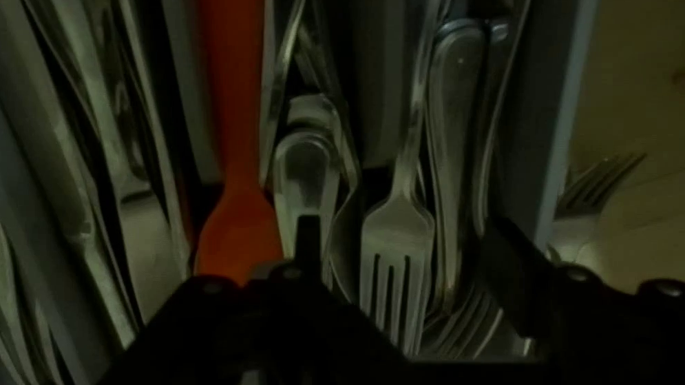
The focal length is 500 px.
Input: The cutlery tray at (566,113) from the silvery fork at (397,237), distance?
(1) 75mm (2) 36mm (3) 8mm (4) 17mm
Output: (1)
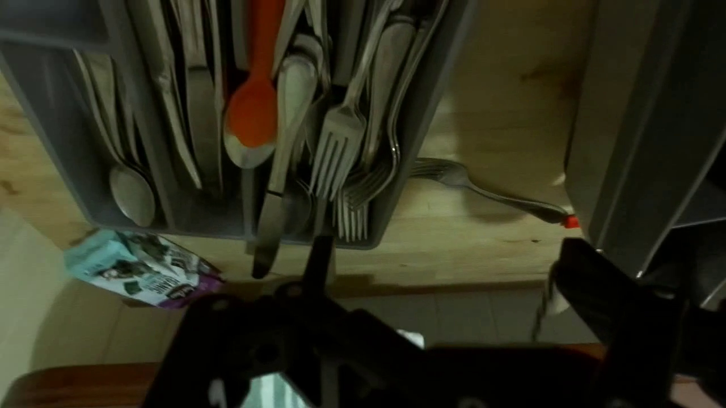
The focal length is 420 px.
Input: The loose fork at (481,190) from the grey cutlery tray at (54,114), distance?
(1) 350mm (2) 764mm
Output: (1)
